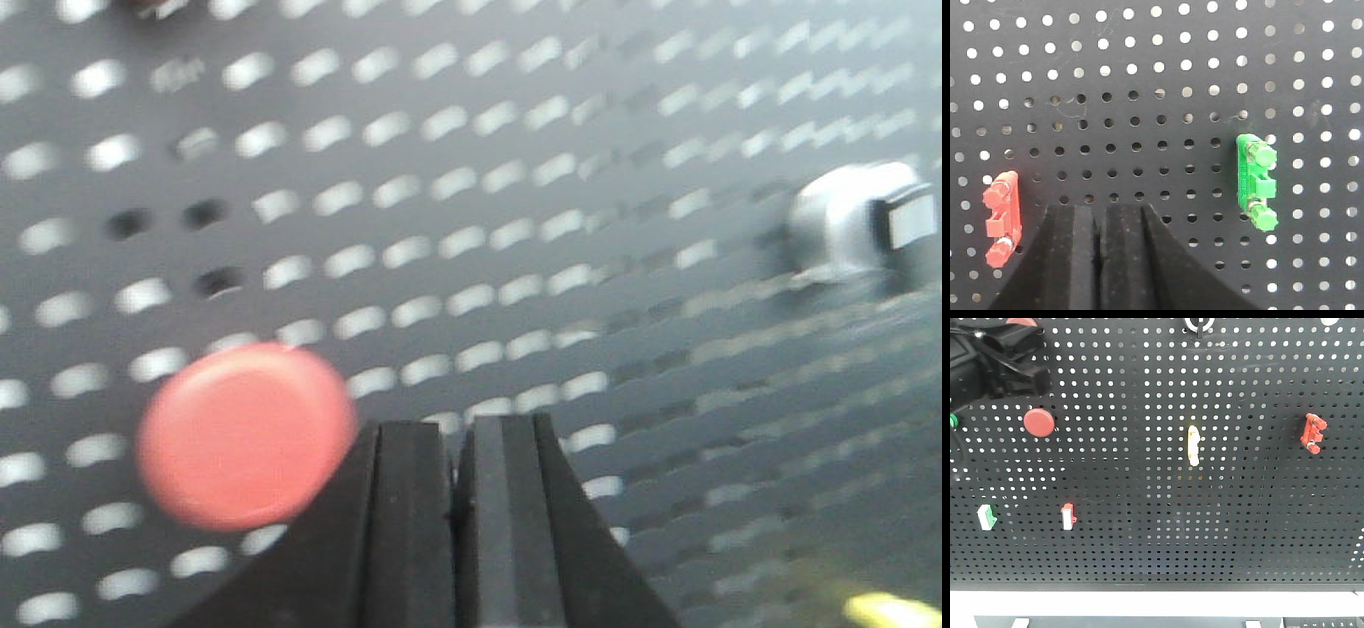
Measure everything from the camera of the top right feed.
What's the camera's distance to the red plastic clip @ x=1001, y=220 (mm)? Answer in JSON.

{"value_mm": 236}

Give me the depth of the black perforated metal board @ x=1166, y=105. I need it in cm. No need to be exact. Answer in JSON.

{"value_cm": 26}

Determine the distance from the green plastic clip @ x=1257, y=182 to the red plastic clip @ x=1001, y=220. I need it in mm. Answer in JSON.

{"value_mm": 143}

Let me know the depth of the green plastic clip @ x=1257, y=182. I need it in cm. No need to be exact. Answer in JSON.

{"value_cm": 23}

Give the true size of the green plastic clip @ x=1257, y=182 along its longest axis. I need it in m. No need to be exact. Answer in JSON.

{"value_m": 0.05}

